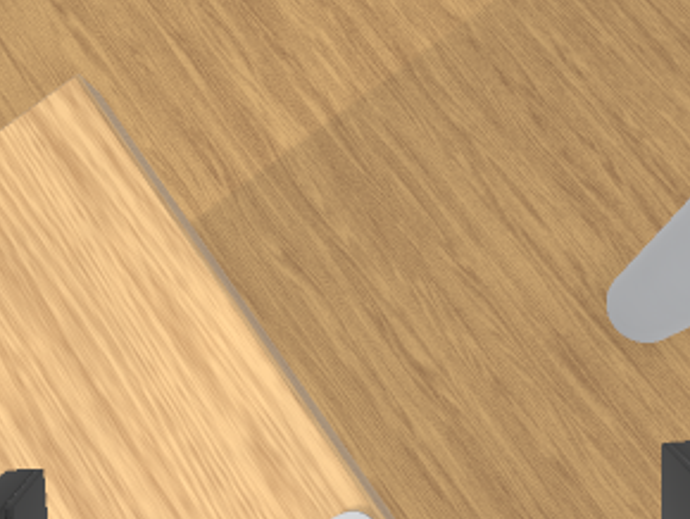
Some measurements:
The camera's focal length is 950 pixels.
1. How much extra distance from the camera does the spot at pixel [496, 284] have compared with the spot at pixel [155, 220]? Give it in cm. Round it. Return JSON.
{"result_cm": 73}
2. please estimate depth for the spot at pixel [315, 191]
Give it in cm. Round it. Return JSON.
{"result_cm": 120}
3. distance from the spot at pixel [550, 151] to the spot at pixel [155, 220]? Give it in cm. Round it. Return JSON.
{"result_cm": 83}
